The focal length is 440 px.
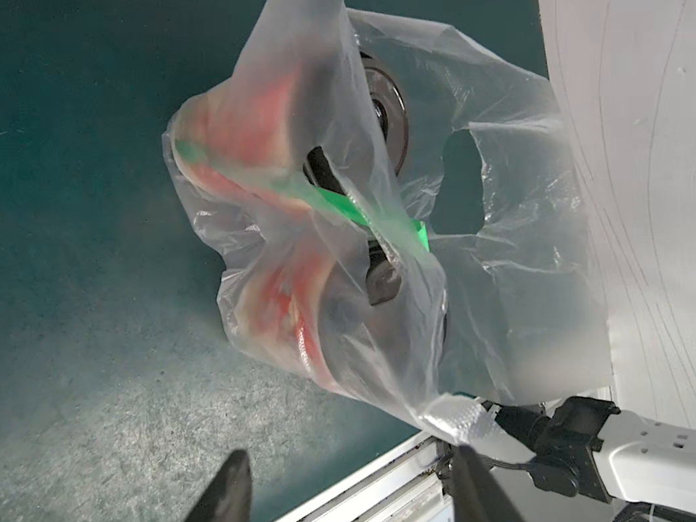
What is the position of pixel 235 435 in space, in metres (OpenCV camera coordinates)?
(-0.093, 0.134, 0.382)

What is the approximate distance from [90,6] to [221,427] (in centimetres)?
31.9

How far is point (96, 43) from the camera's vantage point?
319 mm

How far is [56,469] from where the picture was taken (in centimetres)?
31.0

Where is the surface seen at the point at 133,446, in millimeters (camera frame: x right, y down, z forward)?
(-157, 127, 337)

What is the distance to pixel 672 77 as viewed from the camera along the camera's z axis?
57.7 centimetres

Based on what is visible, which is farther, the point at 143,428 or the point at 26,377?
the point at 143,428

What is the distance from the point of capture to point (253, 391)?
390 millimetres

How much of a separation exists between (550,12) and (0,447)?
2.703ft

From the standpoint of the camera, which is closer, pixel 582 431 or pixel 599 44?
pixel 582 431

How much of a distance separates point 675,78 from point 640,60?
0.05 metres

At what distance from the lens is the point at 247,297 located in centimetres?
33.4

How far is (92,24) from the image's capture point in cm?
31.8

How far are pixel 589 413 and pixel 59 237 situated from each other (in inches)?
18.59

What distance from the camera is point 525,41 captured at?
627 millimetres

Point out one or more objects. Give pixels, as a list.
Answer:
- green straw (368, 210)

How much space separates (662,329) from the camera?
2.177 ft
